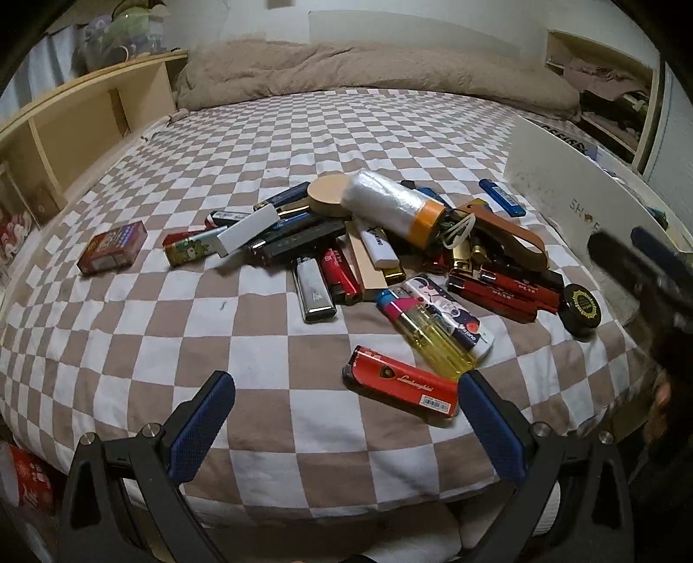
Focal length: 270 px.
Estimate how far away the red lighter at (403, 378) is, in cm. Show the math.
Actual size ≈ 2.0 cm
Edges: (396, 398), (409, 365)
Size in the image = sqrt((409 - 396)^2 + (398 - 365)^2) = 35 px
Distance from the camera = focal length * actual size / size in the image = 270 * 2.0 / 35 = 15.4 cm
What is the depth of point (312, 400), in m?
0.147
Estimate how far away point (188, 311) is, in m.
0.184
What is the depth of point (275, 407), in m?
0.143
